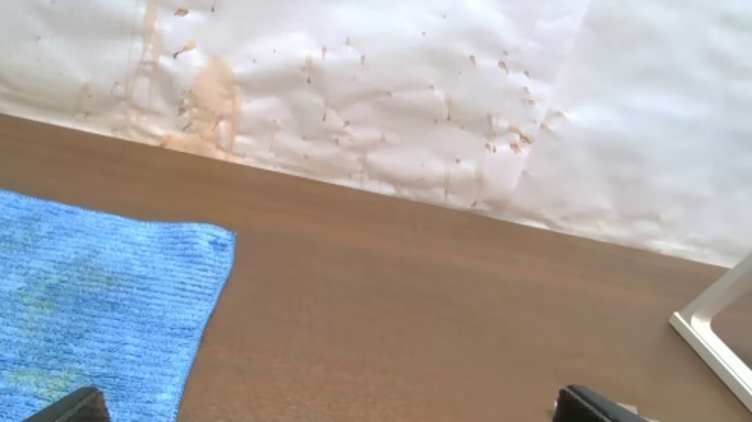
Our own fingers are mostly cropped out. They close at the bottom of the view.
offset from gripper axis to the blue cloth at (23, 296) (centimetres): left 22 / down 11
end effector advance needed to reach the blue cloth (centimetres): 20
